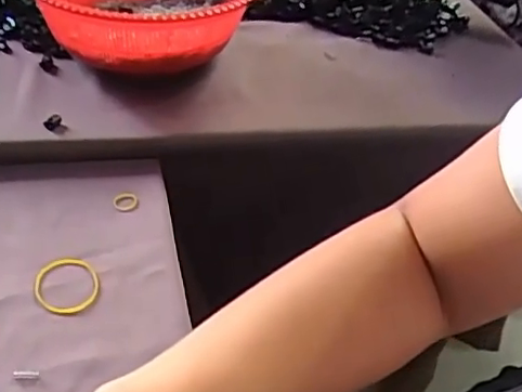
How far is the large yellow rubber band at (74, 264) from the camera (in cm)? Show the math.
Endpoints: (33, 286), (100, 286)
Actual span ~ 4.7 cm
Span in the image = 100 - 33 = 67 px
Focal length ~ 670 px
Distance = focal length * actual span / span in the image = 670 * 4.7 / 67 = 47.0 cm
